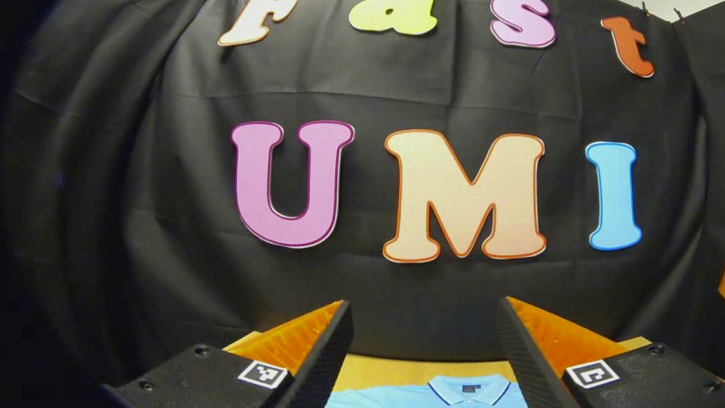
Q1. What's farther from the viewpoint: point (452, 215) or point (193, 209)?
A1. point (193, 209)

Q2. Under 1 m from the camera, point (498, 177)? Answer yes or no.
A2. yes

Q3. Tell me the distance from the camera to point (254, 152).
A3. 0.668 m

Q4. Point (558, 226): more than 0.3 m from the lens or not? Answer yes or no.
A4. yes

Q5. Distance between point (624, 20) and point (254, 152) please
A5. 1.174 m

Q6. Roughly how far is point (452, 215) from point (498, 177) in the actual scene?
A6. 0.132 m

Q7. From this vantage point, how far off is point (589, 263)?
A7. 0.487 m

